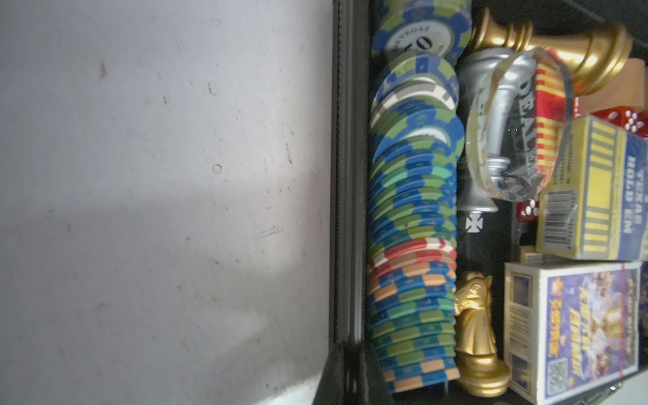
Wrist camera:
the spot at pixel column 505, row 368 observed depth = 11.7 cm
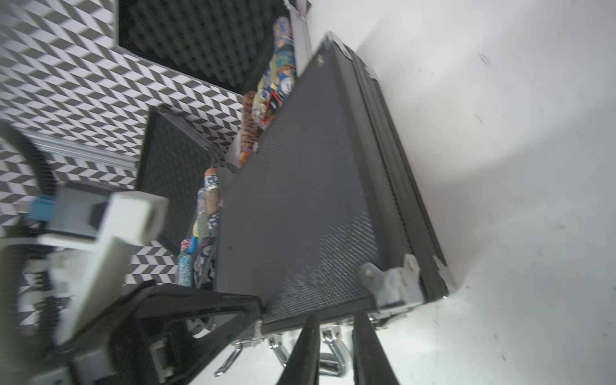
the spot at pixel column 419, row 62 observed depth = 17.8 cm
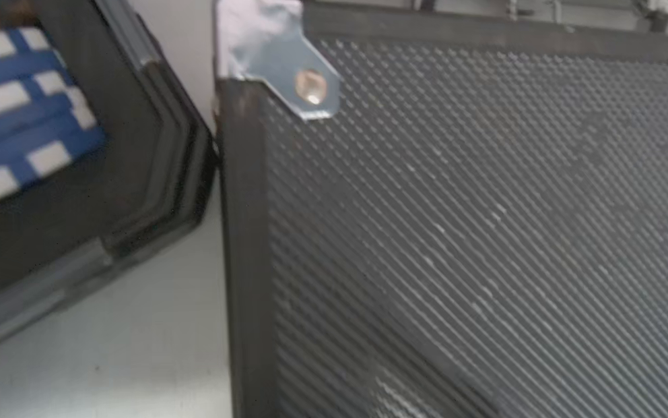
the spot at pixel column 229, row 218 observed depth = 8.2 cm
